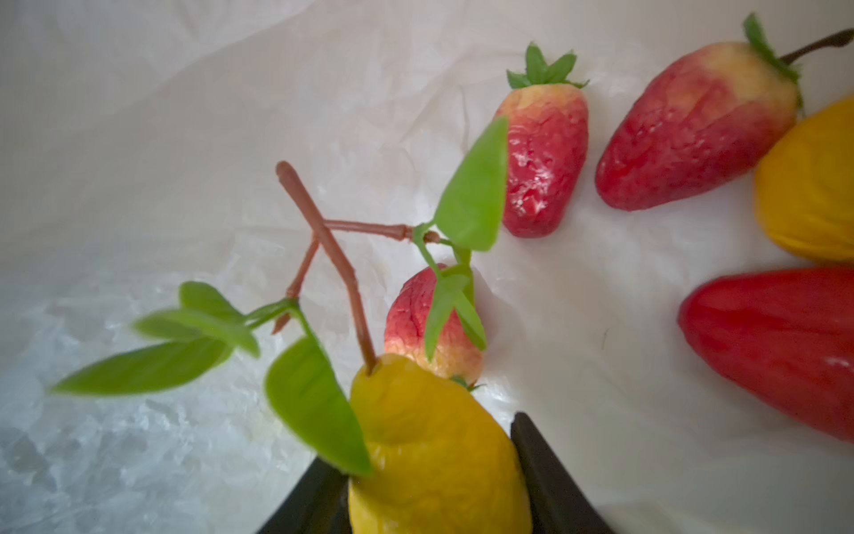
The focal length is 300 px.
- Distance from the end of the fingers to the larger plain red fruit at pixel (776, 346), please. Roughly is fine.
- 0.12 m
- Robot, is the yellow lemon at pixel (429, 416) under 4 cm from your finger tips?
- yes
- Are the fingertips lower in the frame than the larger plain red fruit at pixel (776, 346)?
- yes
